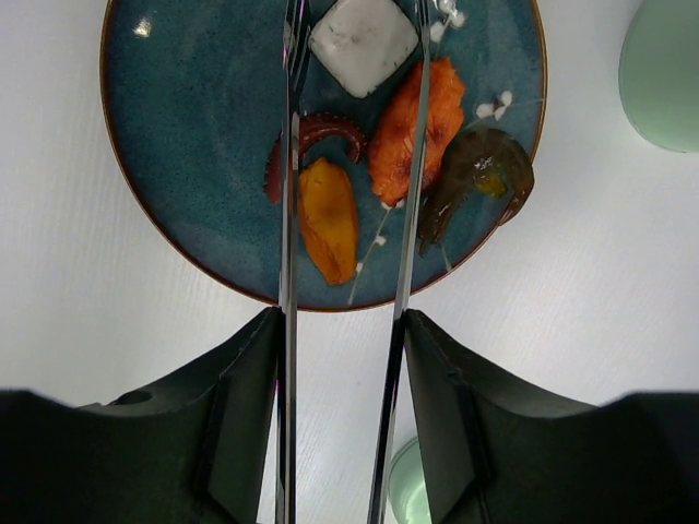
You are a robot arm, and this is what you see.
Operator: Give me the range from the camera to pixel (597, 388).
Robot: 30.9 cm
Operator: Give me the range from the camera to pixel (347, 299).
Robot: 24.5 cm
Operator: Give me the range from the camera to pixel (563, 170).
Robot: 25.1 cm
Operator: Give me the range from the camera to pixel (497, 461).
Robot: 6.0 cm
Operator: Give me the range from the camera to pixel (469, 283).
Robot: 27.5 cm
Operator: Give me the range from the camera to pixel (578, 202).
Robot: 25.8 cm
